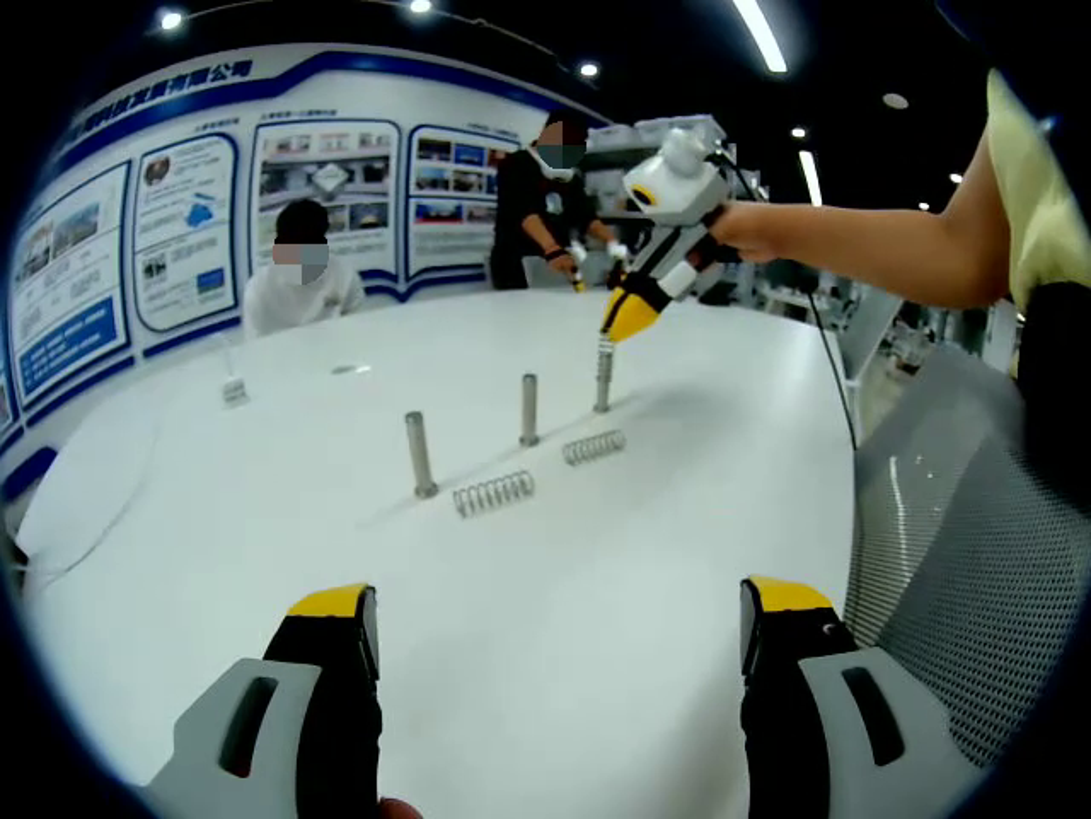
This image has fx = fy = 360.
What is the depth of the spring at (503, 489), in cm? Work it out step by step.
Actual size ~ 5.6 cm
Edges: (455, 505), (533, 481)
Apparent size = sqrt((533 - 455)**2 + (505 - 481)**2) = 82 px
Depth = focal length * actual size / apparent size = 360 * 5.6 / 82 = 24.6 cm
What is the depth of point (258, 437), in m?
0.283
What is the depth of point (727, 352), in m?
0.622
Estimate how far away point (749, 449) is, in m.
0.299
